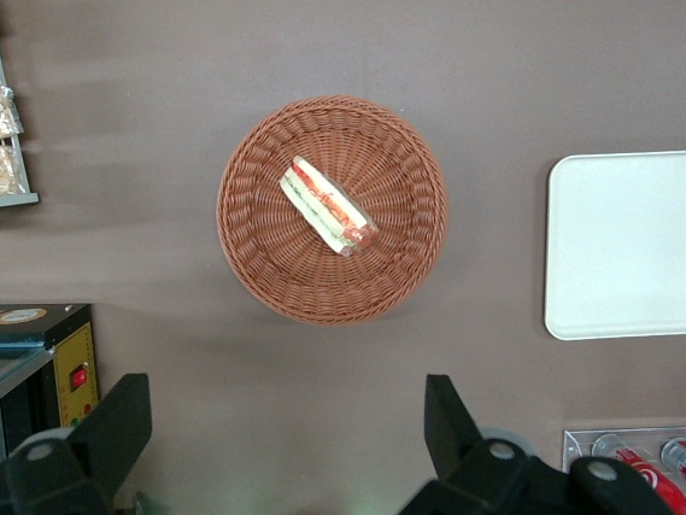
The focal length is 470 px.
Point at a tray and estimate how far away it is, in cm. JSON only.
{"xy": [627, 255], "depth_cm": 64.8}
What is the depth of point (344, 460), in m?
0.684
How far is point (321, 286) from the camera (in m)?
0.626
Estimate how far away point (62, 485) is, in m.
0.087
